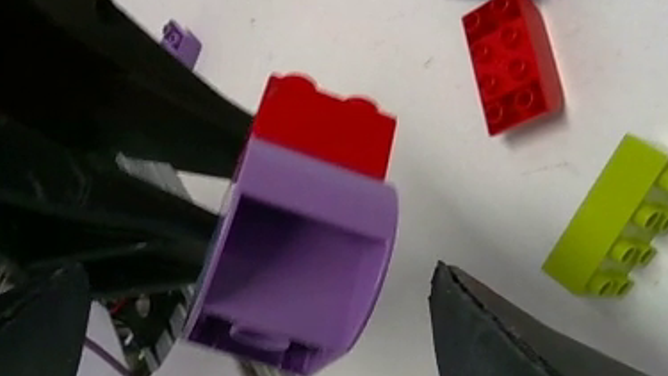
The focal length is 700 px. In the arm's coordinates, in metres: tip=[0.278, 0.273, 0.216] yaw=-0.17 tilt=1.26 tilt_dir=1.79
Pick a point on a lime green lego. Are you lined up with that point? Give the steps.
Lime green lego: at (627, 209)
Spot straight below the gripper: (657, 307)
Error right in the picture ≈ 0.005 m (measured parallel to the ground, though from here the point appears left of the landing spot)
Error up in the picture ≈ 0.035 m
Picture right, in the arm's axes = (cos(yaw), sin(yaw)) = (cos(-0.17), sin(-0.17)) = (0.986, -0.169)
Picture up, in the arm's axes = (-sin(yaw), cos(yaw)) = (0.169, 0.986)
Move = error right × picture right + error up × picture up = 0.005 × (0.986, -0.169) + 0.035 × (0.169, 0.986) = (0.011, 0.034) m
Goal = tip + move = (0.278, 0.273) + (0.011, 0.034) = (0.289, 0.307) m
Distance to move = √(0.011² + 0.034²) = 0.036 m
Lined up (within 0.02 m)? 0.036 ≥ 0.02, so no
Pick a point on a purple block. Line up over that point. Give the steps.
Purple block: at (294, 271)
Spot straight below the gripper: (657, 307)
Error right in the picture ≈ 0.014 m (measured parallel to the ground, though from here the point appears left of the landing spot)
Error up in the picture ≈ 0.000 m
Picture right, in the arm's axes = (cos(yaw), sin(yaw)) = (cos(-0.17), sin(-0.17)) = (0.986, -0.169)
Picture up, in the arm's axes = (-sin(yaw), cos(yaw)) = (0.169, 0.986)
Move = error right × picture right + error up × picture up = 0.014 × (0.986, -0.169) + 0.000 × (0.169, 0.986) = (0.014, -0.002) m
Goal = tip + move = (0.278, 0.273) + (0.014, -0.002) = (0.292, 0.271) m
Distance to move = √(0.014² + (-0.002)²) = 0.014 m
Lined up to begin with (within 0.02 m)? 0.014 < 0.02, so yes
